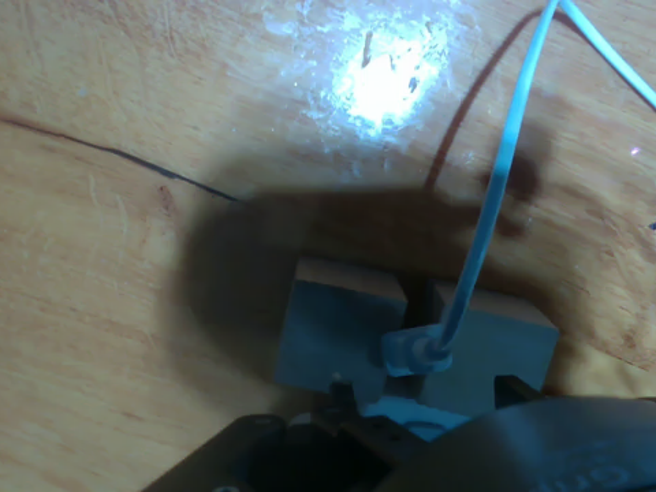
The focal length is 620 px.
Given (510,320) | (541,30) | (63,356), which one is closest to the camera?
(510,320)

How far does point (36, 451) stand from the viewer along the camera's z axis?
12.83 inches

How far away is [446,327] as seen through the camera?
8.82 inches

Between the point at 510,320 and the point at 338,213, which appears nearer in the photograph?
the point at 510,320

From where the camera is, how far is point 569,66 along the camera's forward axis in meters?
0.29

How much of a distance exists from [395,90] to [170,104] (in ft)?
0.35

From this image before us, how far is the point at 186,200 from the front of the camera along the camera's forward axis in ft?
0.99

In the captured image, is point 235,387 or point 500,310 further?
point 235,387

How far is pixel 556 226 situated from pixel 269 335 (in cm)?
15.3

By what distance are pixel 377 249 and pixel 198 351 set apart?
106 mm

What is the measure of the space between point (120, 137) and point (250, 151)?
0.06 meters

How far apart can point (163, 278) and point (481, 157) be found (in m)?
0.17

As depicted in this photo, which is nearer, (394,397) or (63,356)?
(394,397)

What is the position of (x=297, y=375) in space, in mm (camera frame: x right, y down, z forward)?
(-13, 55, 264)

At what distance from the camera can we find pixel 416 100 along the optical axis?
0.29m

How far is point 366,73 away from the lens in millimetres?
293

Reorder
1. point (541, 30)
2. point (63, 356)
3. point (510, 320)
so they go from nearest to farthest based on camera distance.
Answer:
point (510, 320)
point (541, 30)
point (63, 356)

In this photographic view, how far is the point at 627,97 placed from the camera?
29.5 centimetres

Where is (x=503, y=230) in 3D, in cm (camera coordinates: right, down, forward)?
(8.6, -0.8, 30.6)

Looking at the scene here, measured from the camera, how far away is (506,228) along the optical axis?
12.03 inches

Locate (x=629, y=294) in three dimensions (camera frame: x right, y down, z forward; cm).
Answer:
(15.0, 2.4, 31.1)

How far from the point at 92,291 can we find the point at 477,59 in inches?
8.66

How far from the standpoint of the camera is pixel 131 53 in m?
0.29
